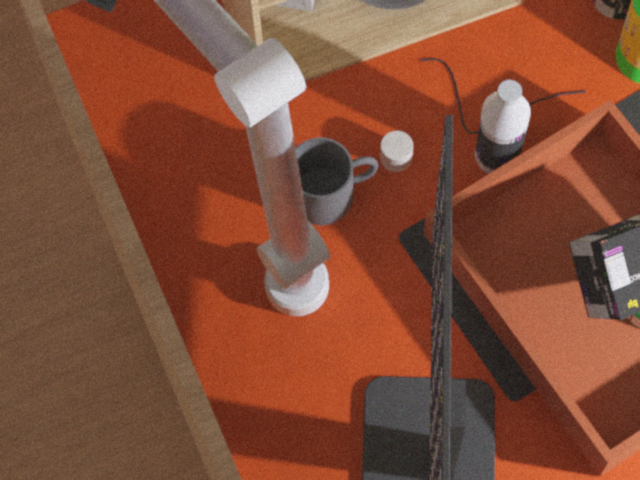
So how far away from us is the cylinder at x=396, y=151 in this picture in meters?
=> Approx. 2.22 metres.
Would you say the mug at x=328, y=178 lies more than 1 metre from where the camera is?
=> Yes.
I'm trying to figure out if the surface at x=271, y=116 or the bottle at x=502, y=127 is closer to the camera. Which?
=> The surface at x=271, y=116.
